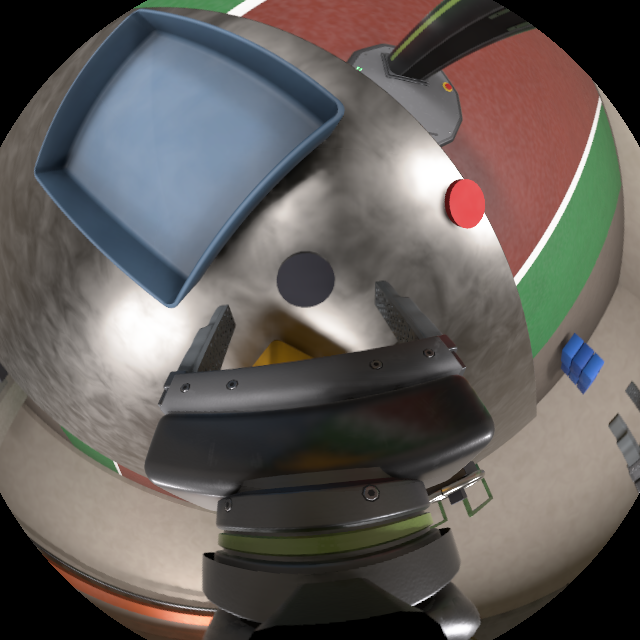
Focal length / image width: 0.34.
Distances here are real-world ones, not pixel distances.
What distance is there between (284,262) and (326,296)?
0.05 metres

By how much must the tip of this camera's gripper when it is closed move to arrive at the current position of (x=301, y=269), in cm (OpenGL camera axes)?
(-0.2, 2.9, -1.4)

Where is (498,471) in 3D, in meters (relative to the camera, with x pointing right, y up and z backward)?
(4.519, -3.835, -3.258)

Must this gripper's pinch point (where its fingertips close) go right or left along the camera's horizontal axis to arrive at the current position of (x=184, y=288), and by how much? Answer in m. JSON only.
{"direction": "left", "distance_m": 0.080}

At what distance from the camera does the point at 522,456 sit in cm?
294.9

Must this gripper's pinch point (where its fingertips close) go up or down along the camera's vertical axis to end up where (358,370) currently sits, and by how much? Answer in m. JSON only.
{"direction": "down", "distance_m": 0.029}

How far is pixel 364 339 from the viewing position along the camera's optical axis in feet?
0.77

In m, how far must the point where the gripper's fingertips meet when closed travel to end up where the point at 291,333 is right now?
0.06

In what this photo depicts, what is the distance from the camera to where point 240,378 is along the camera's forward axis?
0.07 m

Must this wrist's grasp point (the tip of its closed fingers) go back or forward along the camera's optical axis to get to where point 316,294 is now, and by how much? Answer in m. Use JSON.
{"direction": "forward", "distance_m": 0.028}

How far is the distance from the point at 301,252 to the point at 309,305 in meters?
0.05

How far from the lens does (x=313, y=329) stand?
0.22 metres

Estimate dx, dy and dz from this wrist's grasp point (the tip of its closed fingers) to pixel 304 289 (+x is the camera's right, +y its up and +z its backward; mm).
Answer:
(0, 14, -24)

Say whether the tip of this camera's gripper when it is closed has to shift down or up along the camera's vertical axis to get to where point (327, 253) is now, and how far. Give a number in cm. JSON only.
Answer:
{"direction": "up", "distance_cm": 4.4}

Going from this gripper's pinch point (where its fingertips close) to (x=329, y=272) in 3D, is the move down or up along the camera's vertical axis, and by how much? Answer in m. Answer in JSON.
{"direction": "up", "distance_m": 0.028}

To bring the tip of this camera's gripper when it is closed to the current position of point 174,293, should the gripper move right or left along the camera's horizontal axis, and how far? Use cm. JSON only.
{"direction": "left", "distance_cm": 10.2}

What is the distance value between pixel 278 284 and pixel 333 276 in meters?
0.05

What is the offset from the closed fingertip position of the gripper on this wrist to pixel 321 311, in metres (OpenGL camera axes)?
(0.014, -0.004, -0.047)

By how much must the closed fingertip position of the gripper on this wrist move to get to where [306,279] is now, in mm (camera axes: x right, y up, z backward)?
(2, 22, -19)

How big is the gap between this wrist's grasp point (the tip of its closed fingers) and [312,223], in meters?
0.07
